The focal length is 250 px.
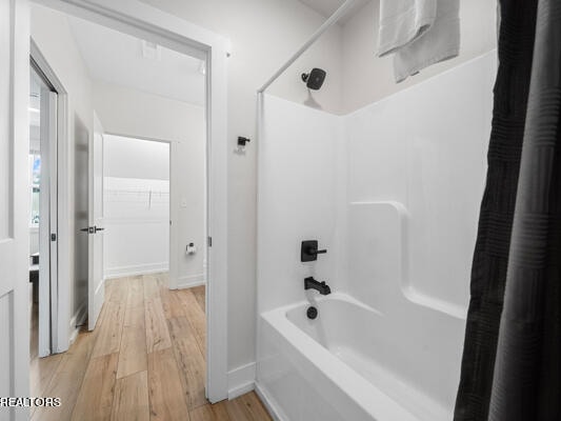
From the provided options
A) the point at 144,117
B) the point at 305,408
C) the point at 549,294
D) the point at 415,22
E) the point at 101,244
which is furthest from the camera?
the point at 144,117

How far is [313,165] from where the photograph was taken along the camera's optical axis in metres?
1.65

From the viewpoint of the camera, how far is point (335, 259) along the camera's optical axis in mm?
1760

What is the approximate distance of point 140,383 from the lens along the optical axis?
1481mm

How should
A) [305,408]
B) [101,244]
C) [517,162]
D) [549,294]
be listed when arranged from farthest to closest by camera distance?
[101,244], [305,408], [517,162], [549,294]

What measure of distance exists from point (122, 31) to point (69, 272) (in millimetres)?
1674

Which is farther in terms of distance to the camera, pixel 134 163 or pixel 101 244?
pixel 134 163

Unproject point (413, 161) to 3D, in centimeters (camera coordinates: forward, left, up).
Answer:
(136, -74, 27)

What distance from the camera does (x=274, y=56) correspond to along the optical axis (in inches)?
60.7

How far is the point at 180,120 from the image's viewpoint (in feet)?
10.6

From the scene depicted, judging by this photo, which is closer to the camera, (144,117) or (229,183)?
(229,183)

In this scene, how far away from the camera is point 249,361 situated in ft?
4.80

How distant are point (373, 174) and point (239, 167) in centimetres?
86

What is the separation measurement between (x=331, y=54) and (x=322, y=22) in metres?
0.21

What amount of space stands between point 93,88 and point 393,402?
3.67m

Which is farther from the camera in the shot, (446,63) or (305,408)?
(446,63)

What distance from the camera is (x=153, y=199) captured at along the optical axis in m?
4.10

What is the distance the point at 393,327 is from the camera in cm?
140

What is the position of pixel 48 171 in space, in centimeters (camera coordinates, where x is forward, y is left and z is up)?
(172, 161, 28)

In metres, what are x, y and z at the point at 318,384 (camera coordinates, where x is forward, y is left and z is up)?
(0.92, -0.14, -0.66)

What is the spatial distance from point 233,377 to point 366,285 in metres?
0.97

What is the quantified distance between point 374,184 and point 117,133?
2.89 m

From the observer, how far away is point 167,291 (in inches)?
124
